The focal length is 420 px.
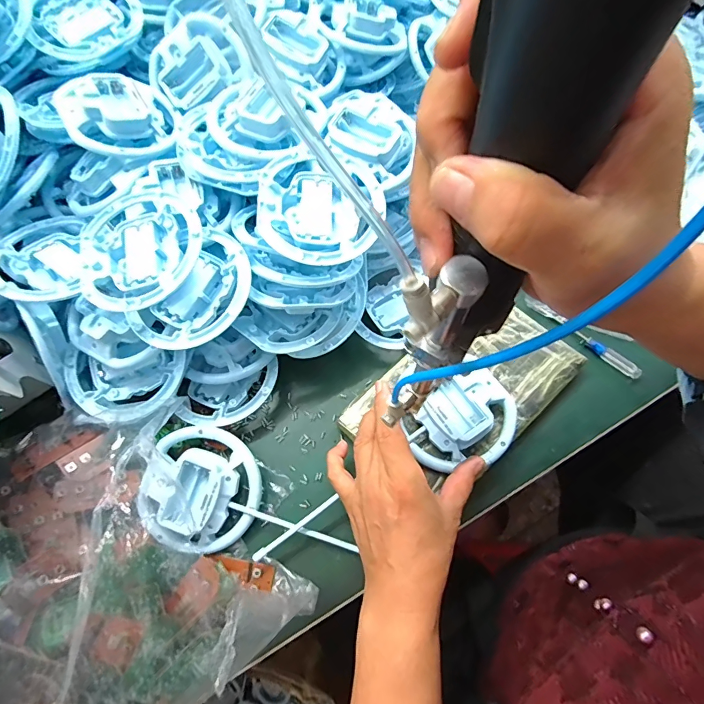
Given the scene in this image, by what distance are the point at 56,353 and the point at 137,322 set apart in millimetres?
91

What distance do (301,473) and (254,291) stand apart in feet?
0.549

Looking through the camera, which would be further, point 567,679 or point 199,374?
point 199,374

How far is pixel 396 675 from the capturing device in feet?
0.846

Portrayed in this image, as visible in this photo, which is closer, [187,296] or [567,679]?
[567,679]

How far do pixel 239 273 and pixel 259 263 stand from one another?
18 mm

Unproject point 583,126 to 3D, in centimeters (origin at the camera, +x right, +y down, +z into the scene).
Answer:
(6.1, -5.9, 11.1)

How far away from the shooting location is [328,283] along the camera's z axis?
1.126ft

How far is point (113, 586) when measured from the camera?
325mm

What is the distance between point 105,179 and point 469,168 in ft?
1.240

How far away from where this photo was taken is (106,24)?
405mm

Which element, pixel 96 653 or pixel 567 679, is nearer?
pixel 567 679

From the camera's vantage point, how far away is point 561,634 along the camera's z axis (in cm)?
27.5

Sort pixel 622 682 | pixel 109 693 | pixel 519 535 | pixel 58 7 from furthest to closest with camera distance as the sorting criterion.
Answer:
pixel 519 535 → pixel 58 7 → pixel 109 693 → pixel 622 682

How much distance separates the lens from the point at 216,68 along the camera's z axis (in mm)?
387

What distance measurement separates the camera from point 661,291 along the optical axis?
0.149m

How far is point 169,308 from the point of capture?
1.112 feet

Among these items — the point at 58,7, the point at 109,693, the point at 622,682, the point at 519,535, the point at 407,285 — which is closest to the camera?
the point at 407,285

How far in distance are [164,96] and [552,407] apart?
471mm

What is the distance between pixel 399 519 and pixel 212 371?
221 mm

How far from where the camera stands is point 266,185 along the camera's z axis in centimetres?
33.9

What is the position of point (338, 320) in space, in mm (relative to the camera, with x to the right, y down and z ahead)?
(-12, -29, 378)

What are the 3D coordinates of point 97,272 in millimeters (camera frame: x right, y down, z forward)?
(-204, -64, 336)
